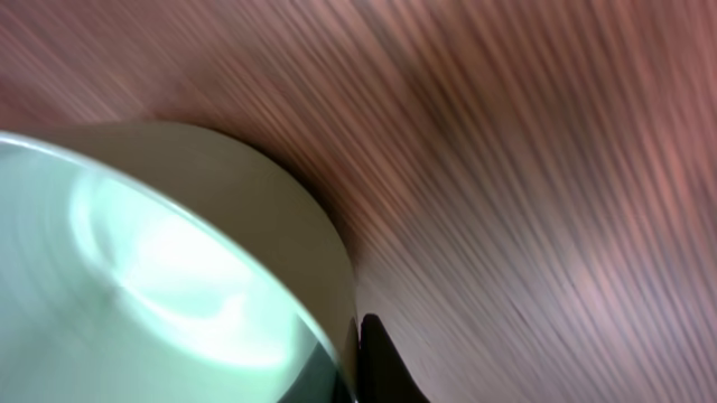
Input: depth from camera for point x=605, y=52
Answer in a sentence.
Output: That's 7.6 cm.
Input: Depth check: is point x=558, y=368 in front of point x=472, y=200 from the camera's point of view?
Output: No
Input: What's the range from the camera to point x=429, y=224? Tell me briefly.
Output: 10.4 cm from the camera.
Input: What's the distance from my viewpoint to point x=487, y=255? Tell me briefly.
Output: 10.6 cm.
Input: quick q: point x=356, y=122 under 4 cm from the cam?
Output: No
Input: What's the depth of point x=497, y=286 in this frame? Answer in a sentence.
Output: Its depth is about 11.0 cm.
Input: Based on this photo, what's the distance between point x=356, y=122 and point x=558, y=368? Tell me briefly.
Output: Around 10.7 cm.
